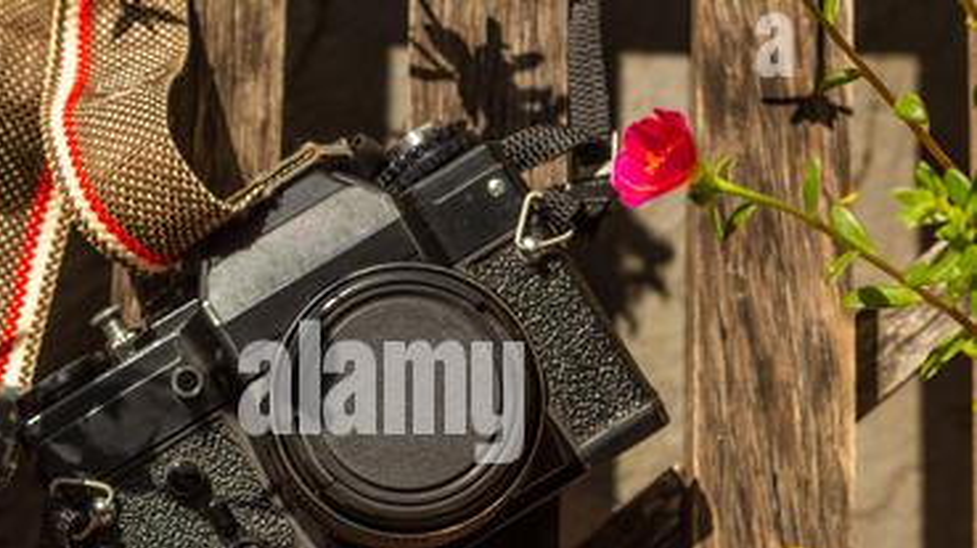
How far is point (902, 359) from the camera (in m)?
0.841
